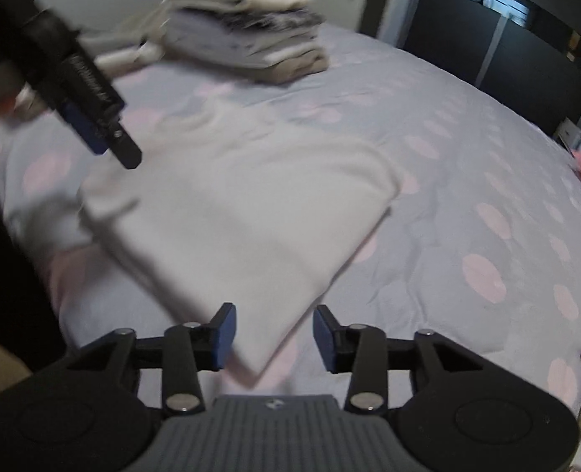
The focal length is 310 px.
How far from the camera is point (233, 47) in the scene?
492 mm

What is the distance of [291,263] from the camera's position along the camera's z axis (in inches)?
9.51

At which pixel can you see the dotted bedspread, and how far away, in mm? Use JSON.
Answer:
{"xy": [469, 188], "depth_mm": 454}

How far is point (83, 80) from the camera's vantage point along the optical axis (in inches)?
5.22

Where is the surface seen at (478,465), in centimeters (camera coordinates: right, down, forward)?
(3.2, 3.8, 3.5)

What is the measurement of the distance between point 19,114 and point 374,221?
567 millimetres

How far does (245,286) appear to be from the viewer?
8.83 inches

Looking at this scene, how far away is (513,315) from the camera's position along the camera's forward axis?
288mm

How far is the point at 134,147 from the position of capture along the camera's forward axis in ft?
0.636

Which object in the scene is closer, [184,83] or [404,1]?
[184,83]

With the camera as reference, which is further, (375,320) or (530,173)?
(530,173)

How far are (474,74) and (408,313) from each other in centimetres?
246.0

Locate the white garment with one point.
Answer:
[235,223]

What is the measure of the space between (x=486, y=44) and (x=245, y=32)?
2.255 m

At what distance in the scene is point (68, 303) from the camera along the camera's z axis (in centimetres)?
20.6

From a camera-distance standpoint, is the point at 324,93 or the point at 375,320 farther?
the point at 324,93

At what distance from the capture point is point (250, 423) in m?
0.050

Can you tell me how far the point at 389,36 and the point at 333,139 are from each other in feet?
7.860

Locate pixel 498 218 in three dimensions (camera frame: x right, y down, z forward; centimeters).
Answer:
(33.3, -2.9, 42.1)
